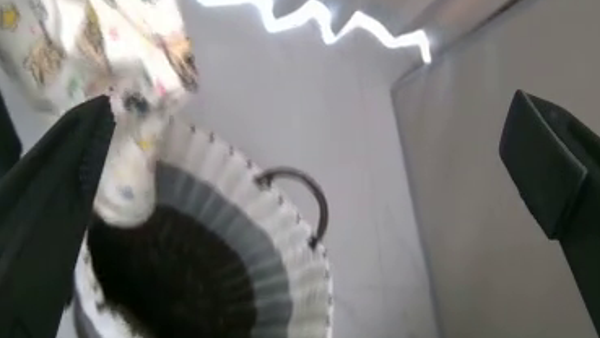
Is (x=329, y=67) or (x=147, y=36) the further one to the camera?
(x=329, y=67)

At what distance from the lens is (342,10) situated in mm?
1618

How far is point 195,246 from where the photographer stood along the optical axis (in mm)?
1116

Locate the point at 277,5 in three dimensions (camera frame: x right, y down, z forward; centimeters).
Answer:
(-6.8, -49.8, 155.7)

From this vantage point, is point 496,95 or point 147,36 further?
point 496,95

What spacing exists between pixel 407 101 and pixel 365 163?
0.251m

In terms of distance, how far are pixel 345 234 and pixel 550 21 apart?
0.719 meters

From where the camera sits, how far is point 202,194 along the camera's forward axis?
98.9 cm

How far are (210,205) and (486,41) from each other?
86.1 centimetres

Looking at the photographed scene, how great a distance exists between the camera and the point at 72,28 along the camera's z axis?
0.332m

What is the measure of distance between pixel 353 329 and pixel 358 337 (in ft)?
0.072

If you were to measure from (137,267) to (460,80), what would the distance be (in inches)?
37.73

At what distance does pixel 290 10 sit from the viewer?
1.576m

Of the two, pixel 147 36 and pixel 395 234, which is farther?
pixel 395 234

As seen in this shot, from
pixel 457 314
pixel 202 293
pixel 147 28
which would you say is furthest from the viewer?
pixel 457 314

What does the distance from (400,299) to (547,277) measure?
370 millimetres

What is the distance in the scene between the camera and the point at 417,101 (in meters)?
1.572

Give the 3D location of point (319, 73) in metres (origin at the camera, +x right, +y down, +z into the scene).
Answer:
(0.059, -0.286, 1.552)

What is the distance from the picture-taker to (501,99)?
4.360ft

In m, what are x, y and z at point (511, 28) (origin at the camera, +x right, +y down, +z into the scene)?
(0.532, -0.356, 1.320)

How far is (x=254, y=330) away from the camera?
1045 millimetres

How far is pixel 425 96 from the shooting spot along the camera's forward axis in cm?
154.1

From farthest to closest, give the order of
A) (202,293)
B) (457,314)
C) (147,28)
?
(457,314) > (202,293) > (147,28)
